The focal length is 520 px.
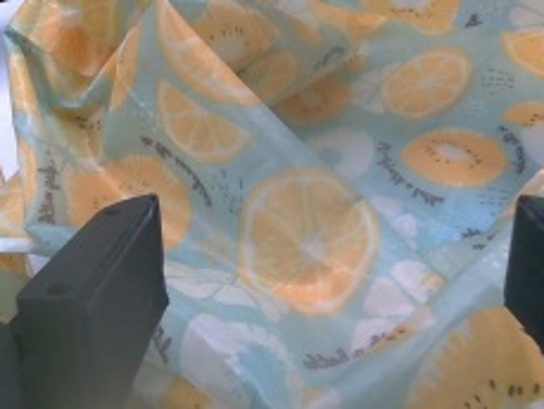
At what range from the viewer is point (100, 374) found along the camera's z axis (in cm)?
7.2

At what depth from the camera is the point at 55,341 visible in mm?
68

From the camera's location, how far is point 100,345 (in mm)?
72

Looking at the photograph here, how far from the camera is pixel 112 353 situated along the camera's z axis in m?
0.076

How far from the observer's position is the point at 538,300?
88mm
